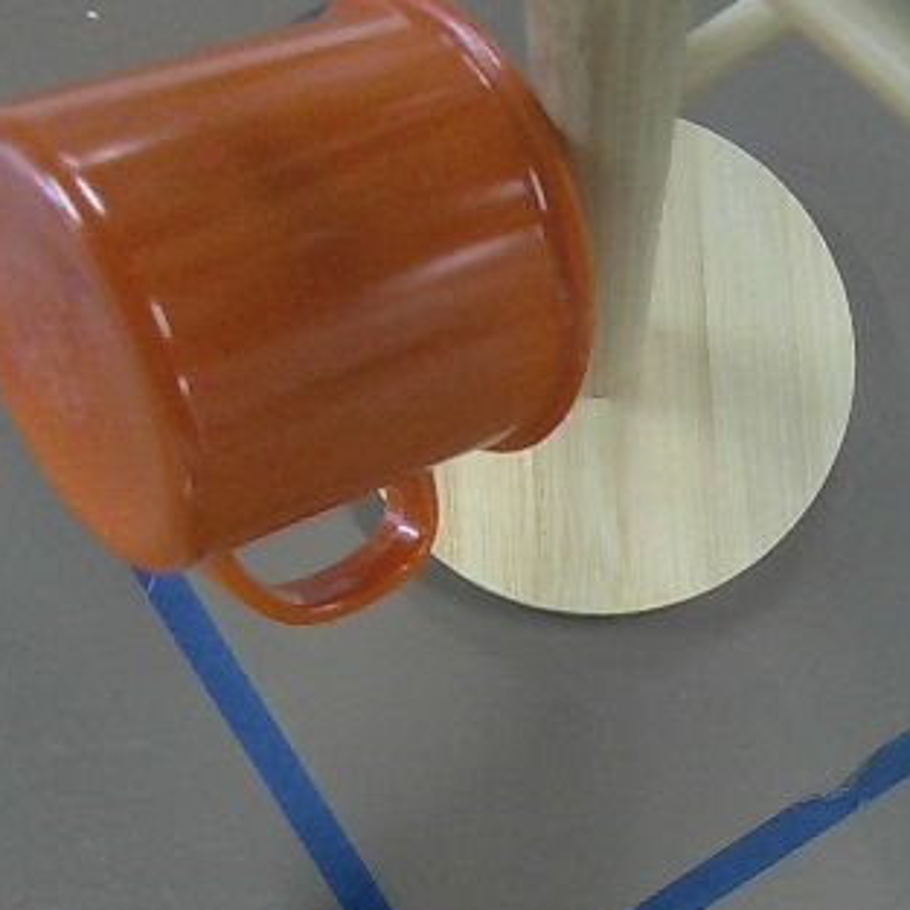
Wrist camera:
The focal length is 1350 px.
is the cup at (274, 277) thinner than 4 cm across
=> no
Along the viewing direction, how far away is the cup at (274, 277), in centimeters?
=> 17.5 cm
